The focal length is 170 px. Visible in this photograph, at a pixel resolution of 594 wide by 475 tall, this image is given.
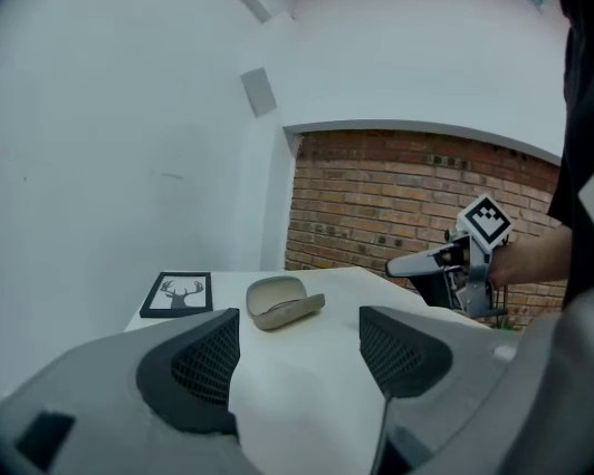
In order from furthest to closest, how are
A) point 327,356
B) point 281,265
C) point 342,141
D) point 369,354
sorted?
point 281,265 > point 342,141 > point 327,356 > point 369,354

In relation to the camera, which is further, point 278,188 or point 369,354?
point 278,188

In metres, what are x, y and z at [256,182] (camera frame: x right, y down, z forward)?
(-0.202, -0.271, 0.792)

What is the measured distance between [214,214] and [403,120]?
900 millimetres

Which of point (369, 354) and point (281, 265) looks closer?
point (369, 354)

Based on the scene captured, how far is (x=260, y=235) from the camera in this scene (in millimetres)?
806

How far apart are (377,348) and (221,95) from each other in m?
0.914

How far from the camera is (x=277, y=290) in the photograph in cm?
37.4

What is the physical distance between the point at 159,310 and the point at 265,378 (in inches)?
9.98

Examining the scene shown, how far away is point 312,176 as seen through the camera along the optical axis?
87.7cm

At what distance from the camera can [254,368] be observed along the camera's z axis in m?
0.222

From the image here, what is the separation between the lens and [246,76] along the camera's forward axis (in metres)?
0.596

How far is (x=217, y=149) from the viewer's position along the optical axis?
63.0 cm

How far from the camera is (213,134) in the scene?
23.43 inches

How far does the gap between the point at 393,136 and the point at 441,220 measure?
1.516 ft

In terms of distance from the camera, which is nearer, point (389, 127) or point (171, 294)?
point (171, 294)

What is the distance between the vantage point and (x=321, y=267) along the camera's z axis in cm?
89.5

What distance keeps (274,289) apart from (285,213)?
0.616 m

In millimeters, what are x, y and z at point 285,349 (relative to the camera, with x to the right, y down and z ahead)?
(-22, 200, 271)

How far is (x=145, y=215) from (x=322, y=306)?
23.65 inches

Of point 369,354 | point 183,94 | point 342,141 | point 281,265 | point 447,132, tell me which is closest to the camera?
point 369,354

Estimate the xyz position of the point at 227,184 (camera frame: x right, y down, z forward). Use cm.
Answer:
(-32.1, -24.1, 72.0)

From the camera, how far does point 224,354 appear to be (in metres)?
0.072
